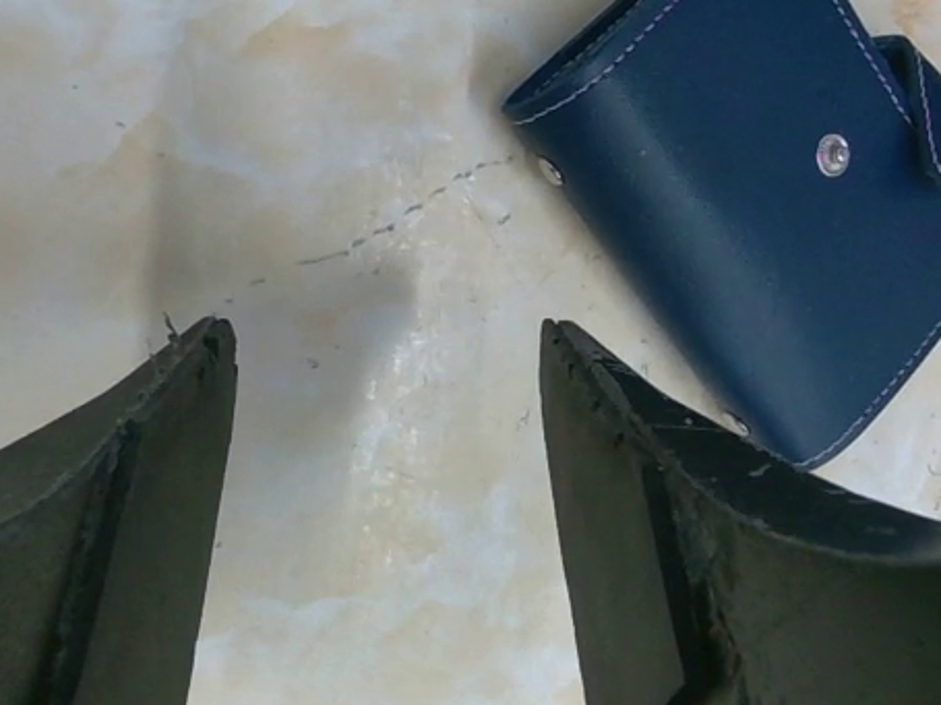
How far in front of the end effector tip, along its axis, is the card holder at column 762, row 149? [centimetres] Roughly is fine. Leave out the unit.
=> 4
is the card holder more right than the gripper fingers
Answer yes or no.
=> yes
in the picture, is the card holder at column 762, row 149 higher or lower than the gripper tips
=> higher
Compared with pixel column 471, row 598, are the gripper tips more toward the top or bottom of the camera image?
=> top
